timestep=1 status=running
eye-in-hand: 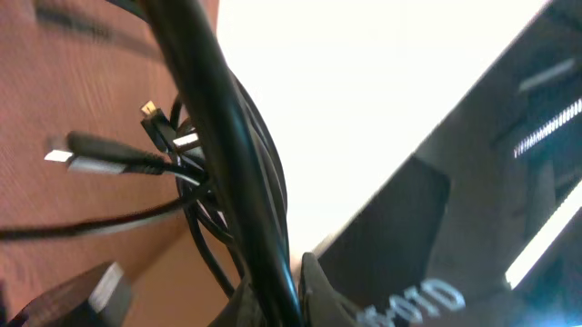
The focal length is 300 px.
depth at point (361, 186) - 55 cm
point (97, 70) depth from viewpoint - 36 cm
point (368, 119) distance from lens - 46 cm
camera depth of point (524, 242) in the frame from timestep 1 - 64 cm
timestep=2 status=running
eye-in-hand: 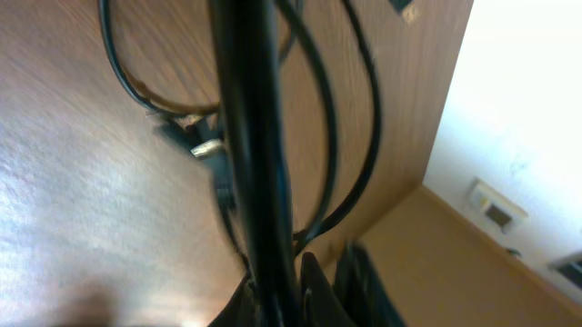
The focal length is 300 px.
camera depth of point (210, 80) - 26 cm
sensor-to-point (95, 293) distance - 36 cm
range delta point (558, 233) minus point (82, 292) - 27 cm
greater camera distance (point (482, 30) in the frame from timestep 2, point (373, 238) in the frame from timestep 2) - Point (373, 238) in the frame from timestep 2
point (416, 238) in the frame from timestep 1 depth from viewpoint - 62 cm
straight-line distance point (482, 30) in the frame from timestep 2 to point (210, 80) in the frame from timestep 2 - 44 cm
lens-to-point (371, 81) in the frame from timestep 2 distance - 39 cm
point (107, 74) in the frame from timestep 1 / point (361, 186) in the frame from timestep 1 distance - 44 cm
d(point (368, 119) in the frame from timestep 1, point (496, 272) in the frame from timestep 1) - 49 cm
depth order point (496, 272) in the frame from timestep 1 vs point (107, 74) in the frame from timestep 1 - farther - Point (496, 272) in the frame from timestep 1
